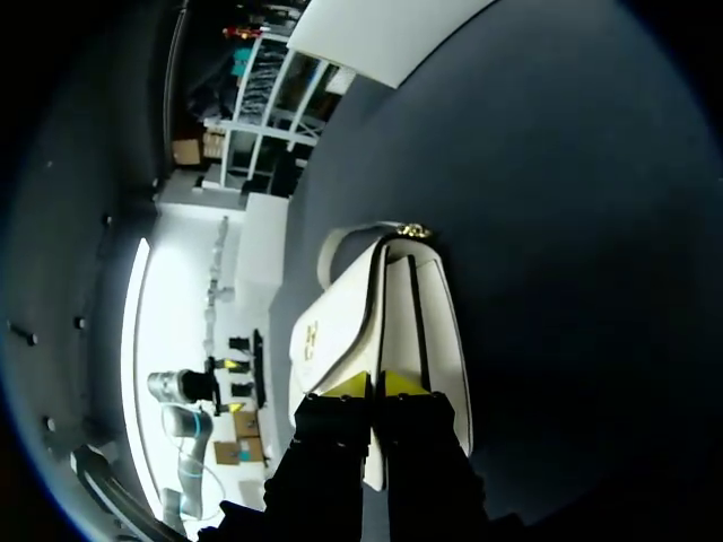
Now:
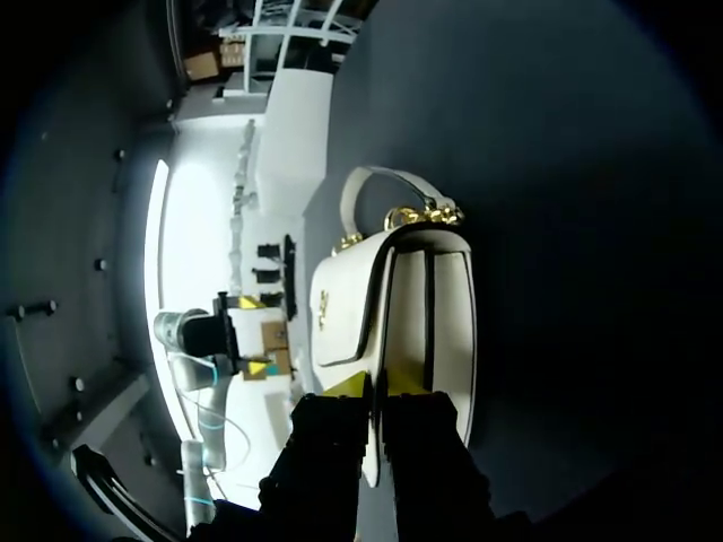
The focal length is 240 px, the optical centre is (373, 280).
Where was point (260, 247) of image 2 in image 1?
[231, 339]
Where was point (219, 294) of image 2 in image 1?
[209, 357]
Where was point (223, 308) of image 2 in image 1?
[212, 368]
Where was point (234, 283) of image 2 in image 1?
hidden
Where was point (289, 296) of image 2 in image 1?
[259, 385]
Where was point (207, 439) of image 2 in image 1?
[185, 487]
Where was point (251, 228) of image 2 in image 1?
[223, 321]
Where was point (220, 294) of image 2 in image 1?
[210, 357]
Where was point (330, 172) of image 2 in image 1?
[285, 279]
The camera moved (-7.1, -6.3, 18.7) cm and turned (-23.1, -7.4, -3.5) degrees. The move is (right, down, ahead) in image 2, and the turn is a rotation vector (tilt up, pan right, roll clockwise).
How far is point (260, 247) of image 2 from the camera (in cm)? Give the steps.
Match in image 1: (231, 339)
Lens distortion: too large to triangulate
Estimated depth ≈ 196.4 cm
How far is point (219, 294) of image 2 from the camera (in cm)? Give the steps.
Match in image 1: (209, 357)
Lens distortion: too large to triangulate
Estimated depth ≈ 34.2 cm
